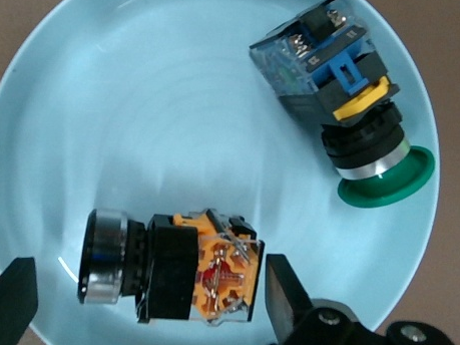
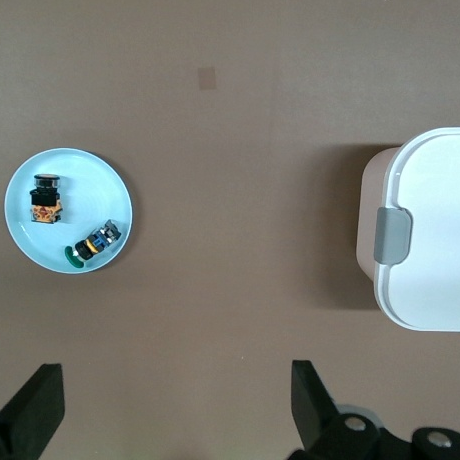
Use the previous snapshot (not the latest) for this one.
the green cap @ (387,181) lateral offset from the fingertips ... right: 9.1 cm
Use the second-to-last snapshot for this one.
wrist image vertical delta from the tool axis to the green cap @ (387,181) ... up: 3.9 cm
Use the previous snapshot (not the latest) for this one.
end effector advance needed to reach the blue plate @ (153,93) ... 0.8 cm
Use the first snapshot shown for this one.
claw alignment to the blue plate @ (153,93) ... right: 0.0 cm, up: 7.2 cm
